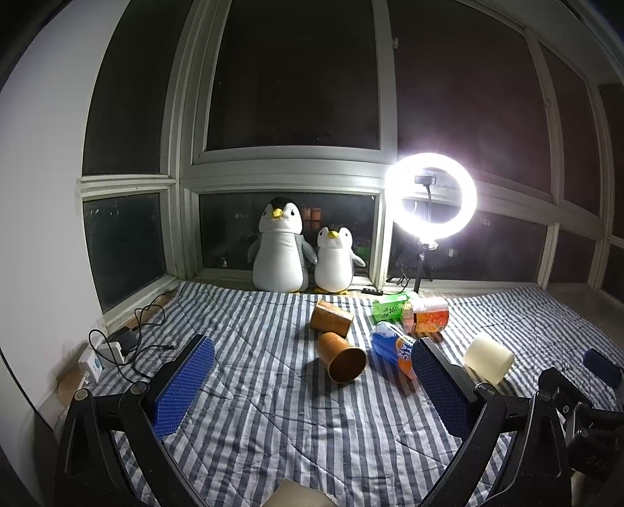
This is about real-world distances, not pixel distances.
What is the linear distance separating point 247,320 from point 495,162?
1.038 meters

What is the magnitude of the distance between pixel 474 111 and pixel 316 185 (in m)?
0.703

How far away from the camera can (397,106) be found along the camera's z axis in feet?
2.145

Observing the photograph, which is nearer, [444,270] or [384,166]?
[384,166]

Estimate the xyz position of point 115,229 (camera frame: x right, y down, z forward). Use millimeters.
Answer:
(-576, -105, 519)

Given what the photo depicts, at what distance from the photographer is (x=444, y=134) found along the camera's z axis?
67.1 centimetres

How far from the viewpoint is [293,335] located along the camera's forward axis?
0.527m

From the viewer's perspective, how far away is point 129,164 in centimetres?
52.8

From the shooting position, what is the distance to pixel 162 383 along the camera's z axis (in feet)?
0.223

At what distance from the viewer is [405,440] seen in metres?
0.259

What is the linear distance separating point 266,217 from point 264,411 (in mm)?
536

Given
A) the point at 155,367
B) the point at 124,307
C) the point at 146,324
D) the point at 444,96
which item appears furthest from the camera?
the point at 444,96

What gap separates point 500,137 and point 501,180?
188mm

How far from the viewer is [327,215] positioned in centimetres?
80.6

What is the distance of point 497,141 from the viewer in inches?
25.51

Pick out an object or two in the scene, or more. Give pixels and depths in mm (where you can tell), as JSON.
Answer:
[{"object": "orange jar", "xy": [427, 316], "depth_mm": 498}, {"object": "power strip", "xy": [113, 351]}, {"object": "green carton", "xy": [390, 306], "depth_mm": 576}, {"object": "bright ring light", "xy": [433, 195]}, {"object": "white cup", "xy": [488, 359], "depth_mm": 340}, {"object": "Fanta bottle", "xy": [394, 353], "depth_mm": 409}]

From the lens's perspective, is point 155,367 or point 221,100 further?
point 221,100

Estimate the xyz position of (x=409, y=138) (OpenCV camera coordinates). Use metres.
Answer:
(0.328, -0.433, 0.689)
